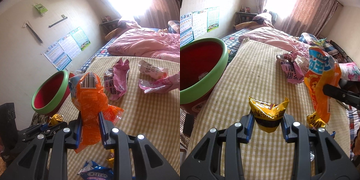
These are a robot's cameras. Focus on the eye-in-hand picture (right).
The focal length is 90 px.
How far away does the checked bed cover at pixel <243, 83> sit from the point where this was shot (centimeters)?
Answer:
Around 20.6cm.
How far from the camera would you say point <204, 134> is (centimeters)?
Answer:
Its depth is about 11.1cm.
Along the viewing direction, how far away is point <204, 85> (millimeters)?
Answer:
Depth: 127mm.
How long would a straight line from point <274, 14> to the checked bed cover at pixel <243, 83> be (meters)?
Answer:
I'd say 2.771m.
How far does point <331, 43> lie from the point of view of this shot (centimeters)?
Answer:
Around 154.6cm.
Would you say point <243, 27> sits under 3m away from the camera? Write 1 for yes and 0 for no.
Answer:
1
